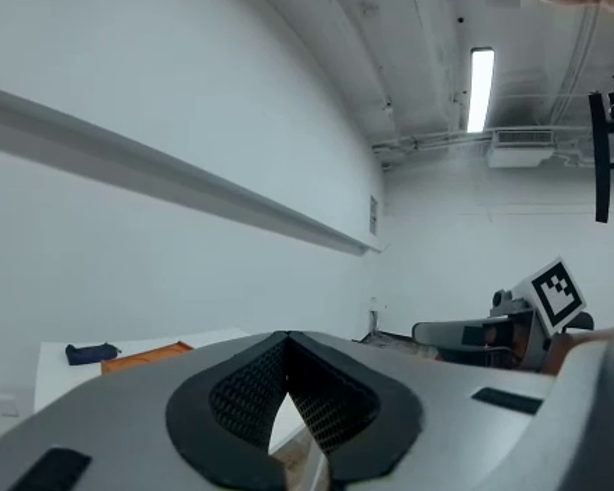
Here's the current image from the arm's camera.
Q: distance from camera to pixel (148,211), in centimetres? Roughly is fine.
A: It's roughly 78 centimetres from the lens.
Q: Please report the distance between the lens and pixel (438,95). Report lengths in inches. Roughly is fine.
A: Roughly 82 inches from the viewpoint.
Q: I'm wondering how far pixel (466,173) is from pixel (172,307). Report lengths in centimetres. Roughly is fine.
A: Looks like 426 centimetres.
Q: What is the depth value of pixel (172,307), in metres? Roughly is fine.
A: I'd estimate 0.89 metres.
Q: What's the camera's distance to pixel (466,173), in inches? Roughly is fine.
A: It's 119 inches away.
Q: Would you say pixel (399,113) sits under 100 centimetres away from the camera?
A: No.
